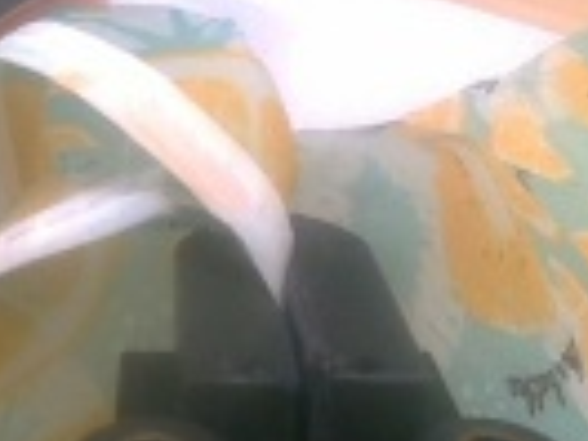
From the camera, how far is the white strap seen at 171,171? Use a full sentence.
Along the camera's viewing axis, the white strap seen at 171,171 is 10.1 centimetres out.
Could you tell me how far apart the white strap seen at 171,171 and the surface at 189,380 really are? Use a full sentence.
The surface at 189,380 lies at a distance from the white strap seen at 171,171 of about 3.0 centimetres.
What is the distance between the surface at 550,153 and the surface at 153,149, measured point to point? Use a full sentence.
The estimated distance from the surface at 153,149 to the surface at 550,153 is 23.8 centimetres.
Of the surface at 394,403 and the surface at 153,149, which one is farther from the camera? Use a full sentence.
Of the two, the surface at 153,149 and the surface at 394,403, the farther is the surface at 153,149.
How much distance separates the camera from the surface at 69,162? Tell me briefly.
The surface at 69,162 is at a depth of 11.6 centimetres.
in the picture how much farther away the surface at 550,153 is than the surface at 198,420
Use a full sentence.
The range offset of the surface at 550,153 beyond the surface at 198,420 is 24.2 centimetres.
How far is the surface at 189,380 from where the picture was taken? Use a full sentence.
The z-distance from the camera to the surface at 189,380 is 7.7 centimetres.
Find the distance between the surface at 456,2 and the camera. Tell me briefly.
The surface at 456,2 is at a depth of 45.2 centimetres.
